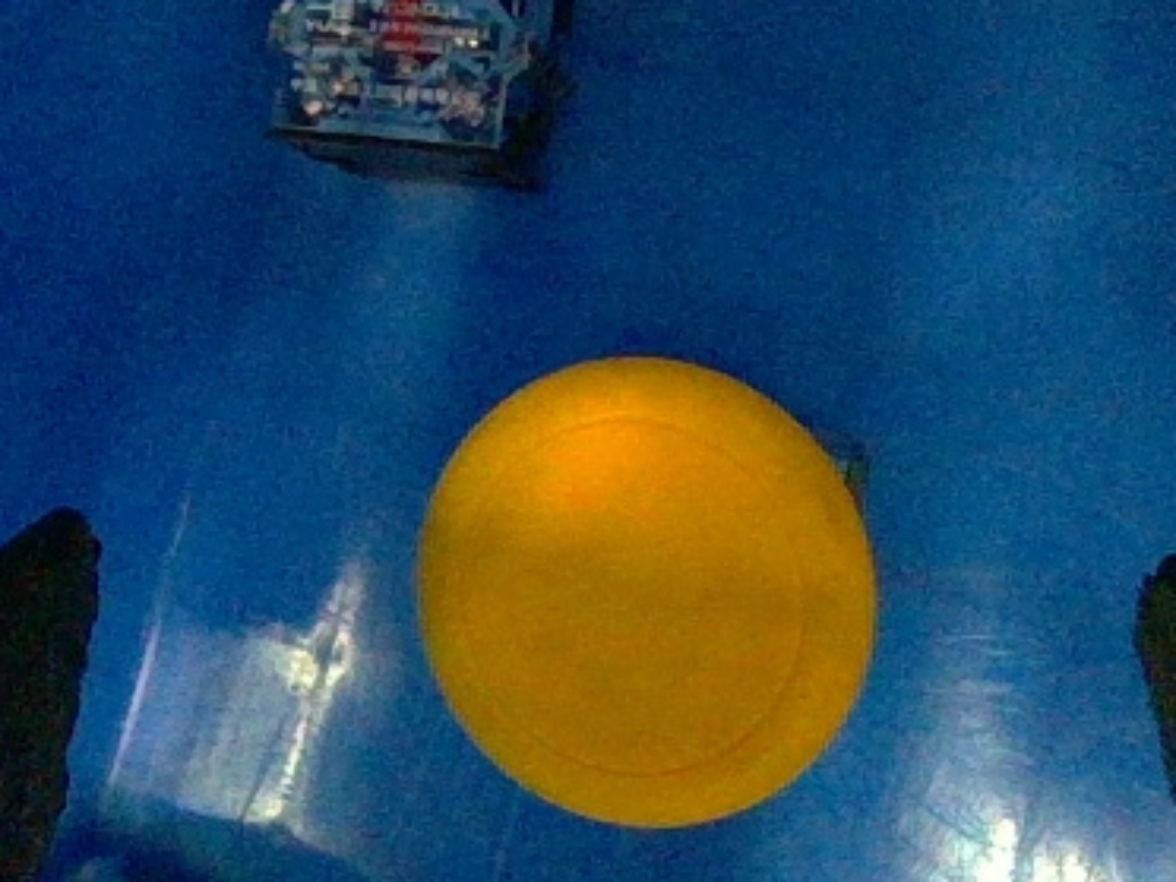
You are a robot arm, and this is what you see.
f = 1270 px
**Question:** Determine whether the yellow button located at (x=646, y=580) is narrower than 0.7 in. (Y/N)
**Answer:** N

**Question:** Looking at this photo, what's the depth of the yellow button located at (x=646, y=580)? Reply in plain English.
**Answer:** The estimated depth of the yellow button located at (x=646, y=580) from the camera is 112 mm.

